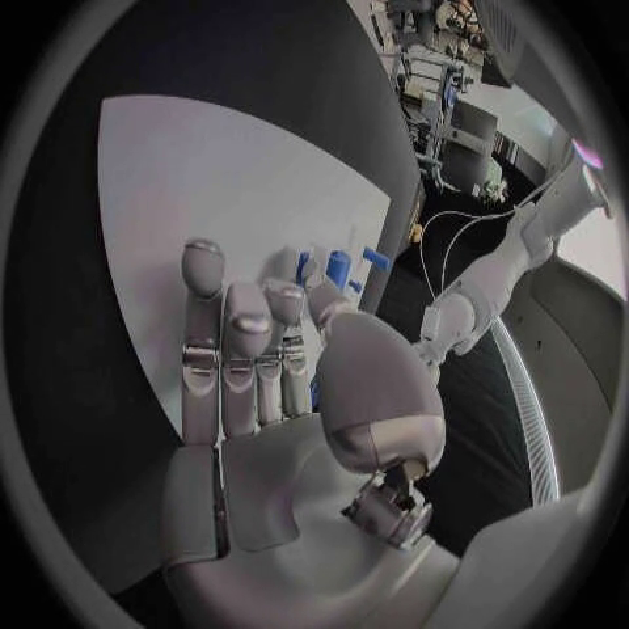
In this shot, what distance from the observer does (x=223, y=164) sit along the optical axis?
6.8cm

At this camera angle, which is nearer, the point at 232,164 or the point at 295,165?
the point at 232,164

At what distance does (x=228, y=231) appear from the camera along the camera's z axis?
0.285 ft

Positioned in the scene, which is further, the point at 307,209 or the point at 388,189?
the point at 388,189

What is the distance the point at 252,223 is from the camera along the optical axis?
0.097 meters

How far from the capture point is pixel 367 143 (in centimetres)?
16.1

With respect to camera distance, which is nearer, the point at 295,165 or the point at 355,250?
the point at 295,165

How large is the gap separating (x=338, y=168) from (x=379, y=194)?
5.16 inches

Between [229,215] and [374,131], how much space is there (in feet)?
0.645

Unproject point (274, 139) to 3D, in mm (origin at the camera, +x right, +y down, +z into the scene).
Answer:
(-20, -82, 82)

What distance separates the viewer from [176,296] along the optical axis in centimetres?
7.5

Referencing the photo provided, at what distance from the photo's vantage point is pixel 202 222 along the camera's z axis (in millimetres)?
73

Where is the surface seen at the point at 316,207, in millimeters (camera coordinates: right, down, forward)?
(6, -71, 137)

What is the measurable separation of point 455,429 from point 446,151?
4.916 ft

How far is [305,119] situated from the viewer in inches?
3.60

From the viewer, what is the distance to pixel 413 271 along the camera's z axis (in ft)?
8.581

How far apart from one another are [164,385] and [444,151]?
1.533 m

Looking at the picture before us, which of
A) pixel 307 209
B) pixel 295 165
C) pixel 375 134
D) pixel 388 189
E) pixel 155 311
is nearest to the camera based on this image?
pixel 155 311

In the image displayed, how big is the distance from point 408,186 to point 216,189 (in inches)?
19.75

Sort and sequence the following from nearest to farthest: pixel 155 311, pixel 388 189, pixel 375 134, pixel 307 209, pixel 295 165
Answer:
pixel 155 311 → pixel 295 165 → pixel 307 209 → pixel 375 134 → pixel 388 189

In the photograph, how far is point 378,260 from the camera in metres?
0.235

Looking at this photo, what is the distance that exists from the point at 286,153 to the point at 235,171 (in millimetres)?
37

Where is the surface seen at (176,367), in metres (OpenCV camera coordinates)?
(-0.082, 0.026, 0.088)
